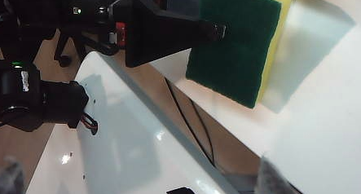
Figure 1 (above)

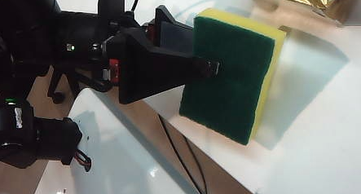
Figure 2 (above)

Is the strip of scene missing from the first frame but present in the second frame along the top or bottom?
top

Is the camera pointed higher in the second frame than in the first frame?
yes

